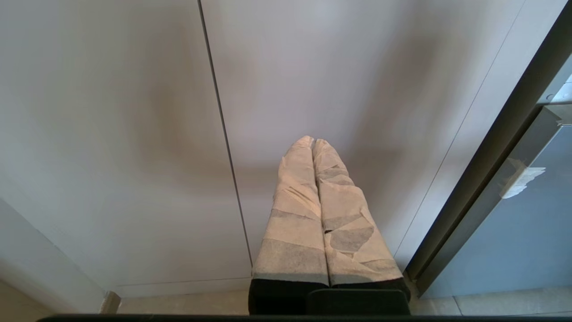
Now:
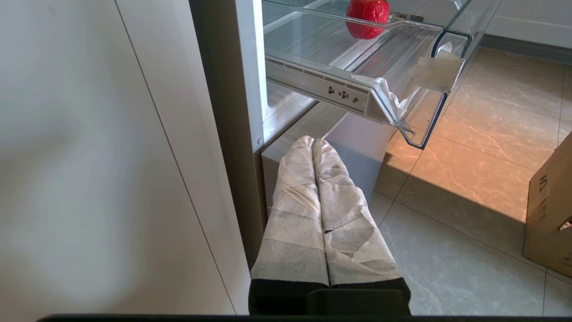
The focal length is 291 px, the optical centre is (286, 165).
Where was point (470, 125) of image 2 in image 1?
out of view
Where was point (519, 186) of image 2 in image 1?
out of view
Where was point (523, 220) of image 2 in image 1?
out of view
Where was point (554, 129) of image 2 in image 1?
out of view
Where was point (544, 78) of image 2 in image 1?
out of view
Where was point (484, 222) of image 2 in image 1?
out of view
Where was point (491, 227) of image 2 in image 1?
out of view
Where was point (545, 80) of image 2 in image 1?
out of view
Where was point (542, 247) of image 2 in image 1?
out of view
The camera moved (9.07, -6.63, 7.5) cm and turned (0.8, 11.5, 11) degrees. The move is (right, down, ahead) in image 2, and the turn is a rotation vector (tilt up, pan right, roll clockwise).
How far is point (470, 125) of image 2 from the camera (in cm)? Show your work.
Match in image 1: out of view, so can't triangulate
Estimated depth ≈ 159.1 cm
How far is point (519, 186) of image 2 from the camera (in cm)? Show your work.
Match in image 1: out of view, so can't triangulate
Estimated depth ≈ 133.1 cm
